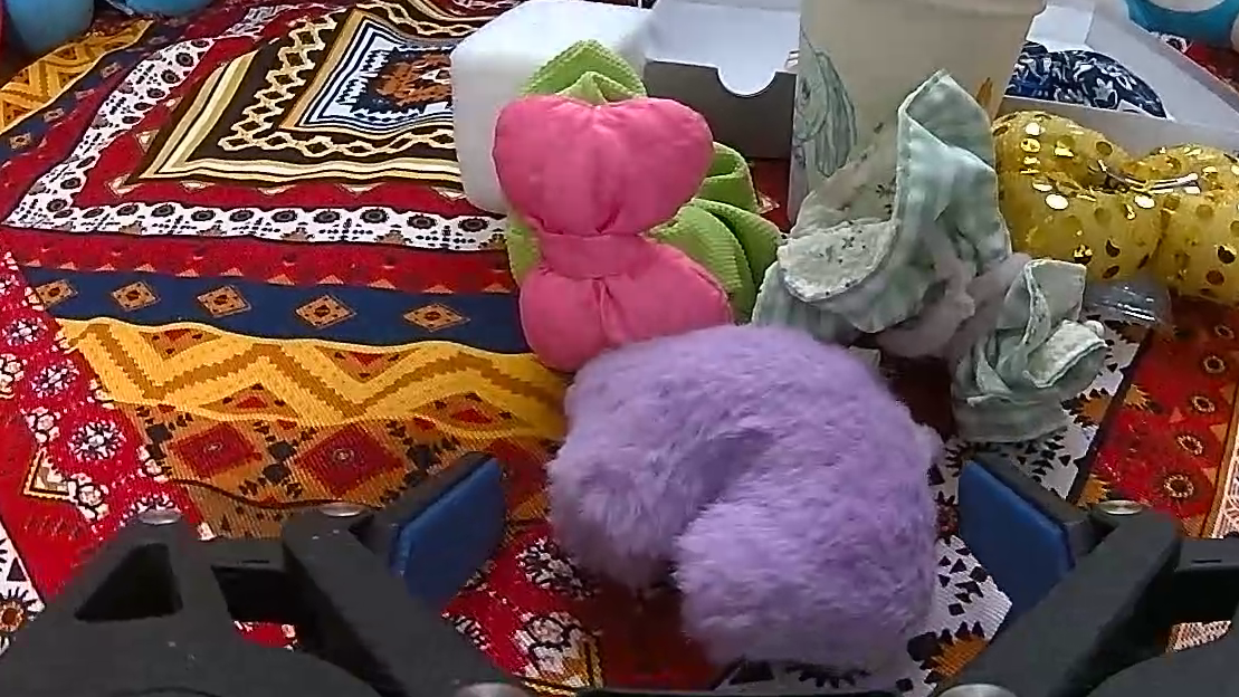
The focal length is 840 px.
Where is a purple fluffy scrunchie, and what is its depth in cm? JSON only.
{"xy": [744, 490], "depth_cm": 13.8}
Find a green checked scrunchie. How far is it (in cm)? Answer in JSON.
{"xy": [922, 251], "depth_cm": 17.3}
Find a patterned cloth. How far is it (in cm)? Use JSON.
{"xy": [220, 251], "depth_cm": 21.7}
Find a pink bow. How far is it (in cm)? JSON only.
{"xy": [604, 227], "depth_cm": 16.8}
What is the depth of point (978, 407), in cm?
17.7
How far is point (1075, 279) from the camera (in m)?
0.19
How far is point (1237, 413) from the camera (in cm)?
21.1
